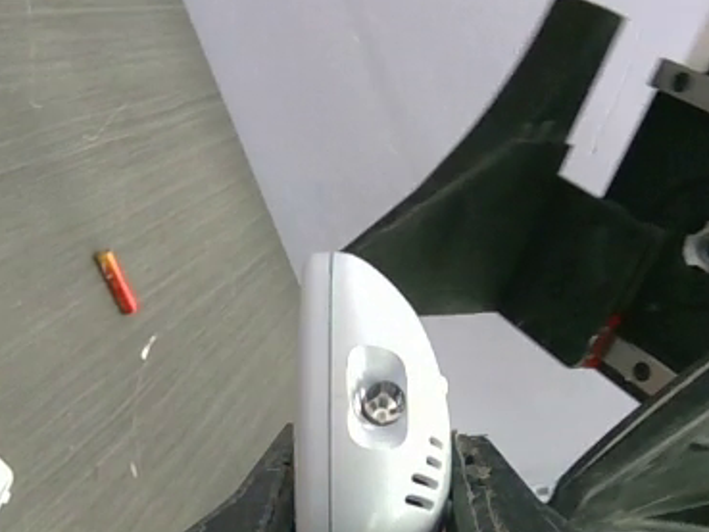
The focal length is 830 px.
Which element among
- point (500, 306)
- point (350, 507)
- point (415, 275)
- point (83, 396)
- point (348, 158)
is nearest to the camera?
point (350, 507)

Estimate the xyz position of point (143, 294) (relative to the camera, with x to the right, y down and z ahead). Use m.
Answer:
(-0.144, 0.021, 0.579)

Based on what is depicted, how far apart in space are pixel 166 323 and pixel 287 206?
0.891ft

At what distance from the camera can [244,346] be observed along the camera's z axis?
0.694 meters

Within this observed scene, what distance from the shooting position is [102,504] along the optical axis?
0.474 metres

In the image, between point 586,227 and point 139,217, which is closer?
point 586,227

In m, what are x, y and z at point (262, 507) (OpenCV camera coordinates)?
(-0.011, 0.029, 0.099)

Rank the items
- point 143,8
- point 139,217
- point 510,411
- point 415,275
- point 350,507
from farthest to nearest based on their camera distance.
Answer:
point 510,411
point 143,8
point 139,217
point 415,275
point 350,507

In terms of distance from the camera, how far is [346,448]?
9.5cm

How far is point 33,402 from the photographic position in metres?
0.451

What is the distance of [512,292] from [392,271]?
0.054 meters

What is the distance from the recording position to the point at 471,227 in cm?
24.3

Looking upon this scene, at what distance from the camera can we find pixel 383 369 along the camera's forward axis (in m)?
0.101

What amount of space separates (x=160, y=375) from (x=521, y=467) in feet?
1.562

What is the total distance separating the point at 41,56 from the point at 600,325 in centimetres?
44.5

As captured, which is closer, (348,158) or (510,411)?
(348,158)

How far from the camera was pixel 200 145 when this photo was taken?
733 millimetres

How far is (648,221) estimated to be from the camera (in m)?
0.247

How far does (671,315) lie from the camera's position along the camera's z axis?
24.4 centimetres

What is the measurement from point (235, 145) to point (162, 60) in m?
0.116

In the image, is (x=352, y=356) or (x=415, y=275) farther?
(x=415, y=275)

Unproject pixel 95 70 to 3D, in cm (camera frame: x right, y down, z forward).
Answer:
(-18.2, -13.7, 61.2)

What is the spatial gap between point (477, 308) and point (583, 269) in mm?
36
